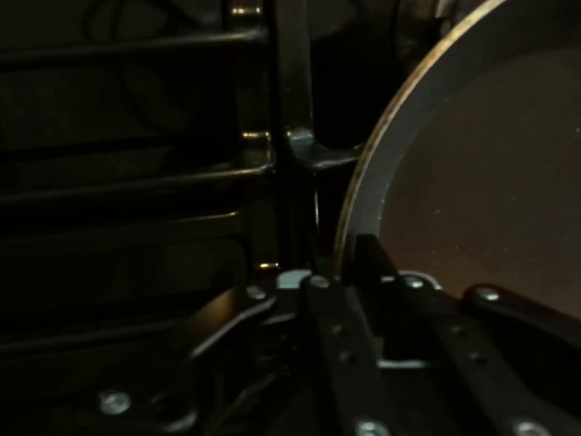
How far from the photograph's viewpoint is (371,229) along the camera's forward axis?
0.181m

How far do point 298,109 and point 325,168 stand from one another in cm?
3.0

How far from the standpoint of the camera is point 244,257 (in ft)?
0.755

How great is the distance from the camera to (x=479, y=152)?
0.184 m

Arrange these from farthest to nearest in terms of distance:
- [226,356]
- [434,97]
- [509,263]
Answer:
[509,263] > [434,97] > [226,356]

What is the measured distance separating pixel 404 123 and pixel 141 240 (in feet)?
0.424

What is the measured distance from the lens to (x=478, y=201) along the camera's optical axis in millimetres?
191

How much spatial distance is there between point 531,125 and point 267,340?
139 mm

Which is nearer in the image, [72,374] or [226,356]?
[226,356]

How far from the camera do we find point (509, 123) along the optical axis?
0.598 feet

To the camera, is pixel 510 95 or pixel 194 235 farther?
pixel 194 235

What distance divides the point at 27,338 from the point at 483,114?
0.688 feet

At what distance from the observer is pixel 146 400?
81 mm

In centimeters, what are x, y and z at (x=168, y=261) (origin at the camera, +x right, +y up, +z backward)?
(-6.4, -2.3, -22.8)

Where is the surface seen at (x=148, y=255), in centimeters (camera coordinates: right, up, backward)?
(-7.4, -2.0, -22.5)

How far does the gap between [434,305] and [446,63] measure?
0.090 m

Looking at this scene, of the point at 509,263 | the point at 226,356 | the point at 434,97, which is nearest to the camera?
the point at 226,356

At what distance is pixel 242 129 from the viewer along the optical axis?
0.194 metres

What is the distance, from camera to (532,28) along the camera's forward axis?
0.542 ft

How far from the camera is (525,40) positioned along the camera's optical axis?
16.9 cm

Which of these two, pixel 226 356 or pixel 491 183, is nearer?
pixel 226 356

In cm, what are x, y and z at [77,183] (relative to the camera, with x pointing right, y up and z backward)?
(-8.3, 1.3, -16.8)

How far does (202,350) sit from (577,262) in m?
0.187
